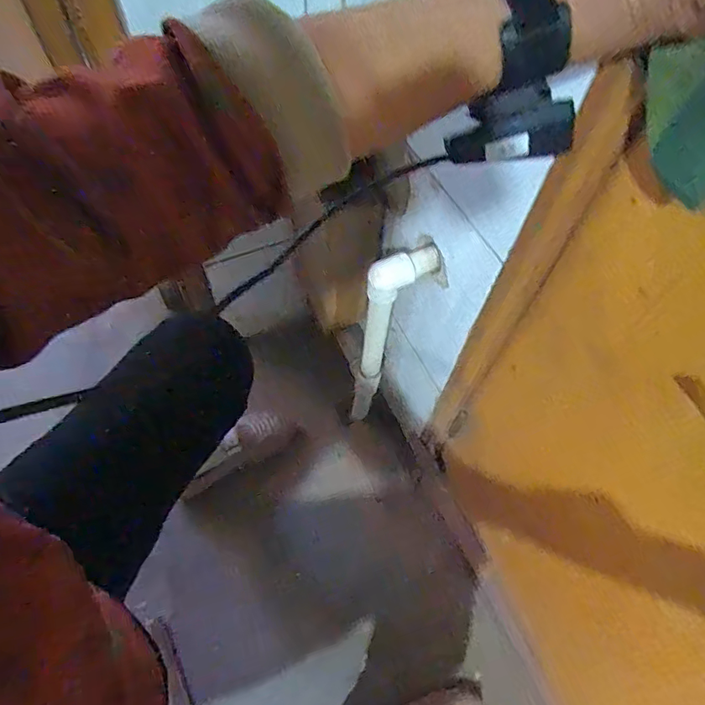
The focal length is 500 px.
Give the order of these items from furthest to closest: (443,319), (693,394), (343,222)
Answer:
(443,319)
(343,222)
(693,394)

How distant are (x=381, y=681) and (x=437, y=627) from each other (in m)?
0.126

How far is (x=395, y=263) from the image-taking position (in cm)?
62.9

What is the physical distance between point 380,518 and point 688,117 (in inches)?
32.46

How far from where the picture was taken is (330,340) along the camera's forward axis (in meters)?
0.942

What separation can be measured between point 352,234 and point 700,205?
20.68 inches

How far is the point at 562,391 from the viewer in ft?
1.691

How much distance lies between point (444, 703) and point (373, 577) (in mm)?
229

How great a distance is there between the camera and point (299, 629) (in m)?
0.855

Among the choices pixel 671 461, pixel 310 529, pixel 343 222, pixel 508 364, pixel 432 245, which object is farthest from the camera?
pixel 310 529

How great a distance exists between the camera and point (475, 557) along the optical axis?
0.877 m

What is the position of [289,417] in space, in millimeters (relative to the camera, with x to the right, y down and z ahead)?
(-127, 130, 995)

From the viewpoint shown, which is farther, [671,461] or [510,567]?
[510,567]

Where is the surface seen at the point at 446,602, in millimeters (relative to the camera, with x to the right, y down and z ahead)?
(165, 441, 880)

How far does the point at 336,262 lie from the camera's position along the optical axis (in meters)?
0.809

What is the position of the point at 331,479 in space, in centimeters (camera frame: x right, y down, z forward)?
(-4.2, 25.1, 98.3)

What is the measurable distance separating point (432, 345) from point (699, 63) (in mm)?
622

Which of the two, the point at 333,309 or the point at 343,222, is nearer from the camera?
the point at 343,222

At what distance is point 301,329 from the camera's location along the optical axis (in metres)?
0.923

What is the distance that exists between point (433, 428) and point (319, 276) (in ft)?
1.067

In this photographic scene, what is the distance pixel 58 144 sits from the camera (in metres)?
0.208

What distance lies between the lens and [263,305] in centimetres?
88.0

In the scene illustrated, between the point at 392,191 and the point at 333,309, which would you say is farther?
the point at 333,309
